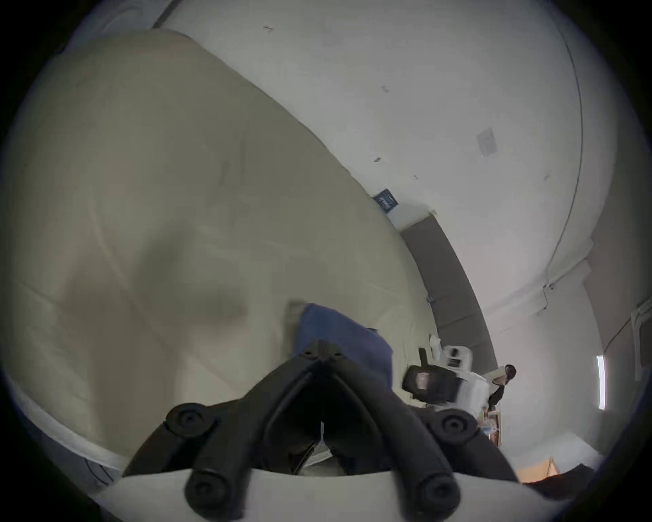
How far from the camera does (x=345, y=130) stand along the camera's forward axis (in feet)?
2.994

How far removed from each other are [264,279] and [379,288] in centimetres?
41.1

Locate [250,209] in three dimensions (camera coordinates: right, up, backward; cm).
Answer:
(-12.0, 8.3, -28.5)

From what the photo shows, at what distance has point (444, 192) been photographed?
4.080 ft

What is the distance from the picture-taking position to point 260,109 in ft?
1.661

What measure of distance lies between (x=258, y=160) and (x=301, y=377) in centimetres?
41.0

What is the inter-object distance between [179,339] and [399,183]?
138.7 cm

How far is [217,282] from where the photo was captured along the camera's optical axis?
0.196 meters

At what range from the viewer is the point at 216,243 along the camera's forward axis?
0.703 ft

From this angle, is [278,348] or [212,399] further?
[278,348]

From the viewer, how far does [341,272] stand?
1.405 ft

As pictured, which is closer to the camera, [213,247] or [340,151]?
[213,247]

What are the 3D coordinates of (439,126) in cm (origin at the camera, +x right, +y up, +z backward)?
(69.3, 82.2, -85.0)

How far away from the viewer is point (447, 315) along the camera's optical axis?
91.3 centimetres

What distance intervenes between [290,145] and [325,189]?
0.191 m

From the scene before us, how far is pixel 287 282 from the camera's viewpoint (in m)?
0.284

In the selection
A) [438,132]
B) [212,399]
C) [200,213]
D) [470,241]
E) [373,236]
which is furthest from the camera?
[470,241]

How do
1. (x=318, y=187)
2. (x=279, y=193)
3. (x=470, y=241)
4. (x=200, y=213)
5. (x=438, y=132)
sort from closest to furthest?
(x=200, y=213) < (x=279, y=193) < (x=318, y=187) < (x=438, y=132) < (x=470, y=241)

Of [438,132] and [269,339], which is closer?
[269,339]

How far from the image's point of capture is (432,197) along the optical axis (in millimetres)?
1289

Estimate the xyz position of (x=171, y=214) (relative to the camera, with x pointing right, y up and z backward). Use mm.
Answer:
(-181, 55, -174)

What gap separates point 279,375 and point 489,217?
7.096ft

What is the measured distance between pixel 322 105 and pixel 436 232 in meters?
1.088
